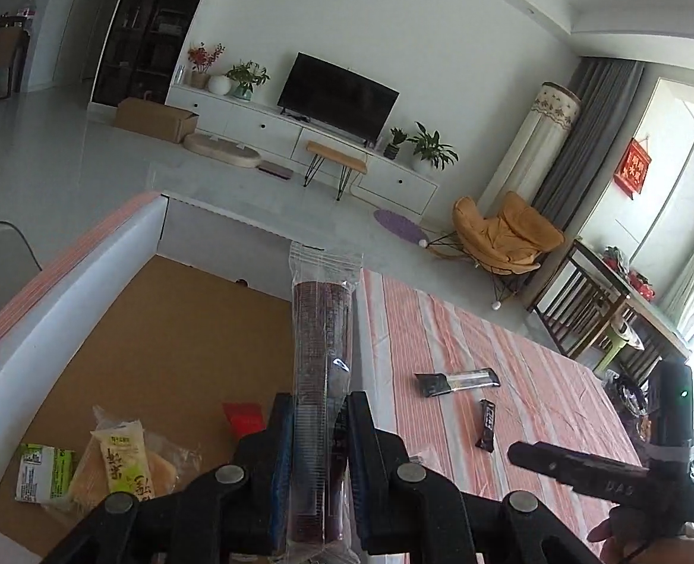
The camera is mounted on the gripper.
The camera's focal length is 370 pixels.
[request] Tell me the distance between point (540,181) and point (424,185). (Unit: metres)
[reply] A straight line from point (540,181) to point (424,185) would be 1.00 metres long.
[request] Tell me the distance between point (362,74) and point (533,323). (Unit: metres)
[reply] A straight line from point (362,74) to point (533,323) would be 2.30 metres long.
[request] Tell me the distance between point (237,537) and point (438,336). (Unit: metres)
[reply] A straight line from point (237,537) to point (438,336) would be 0.61 metres long.
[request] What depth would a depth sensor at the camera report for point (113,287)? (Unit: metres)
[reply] The camera's distance to point (113,287) comes out to 0.34 metres.
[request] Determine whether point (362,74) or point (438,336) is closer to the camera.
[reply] The nearer to the camera, of point (362,74) and point (438,336), is point (438,336).
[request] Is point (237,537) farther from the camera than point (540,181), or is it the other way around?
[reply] Given point (237,537) and point (540,181), the farther one from the lens is point (540,181).
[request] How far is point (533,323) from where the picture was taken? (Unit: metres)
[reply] The camera is separated from point (533,323) by 2.44 metres.
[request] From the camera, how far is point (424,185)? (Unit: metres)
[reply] The depth of point (424,185) is 2.89 metres.
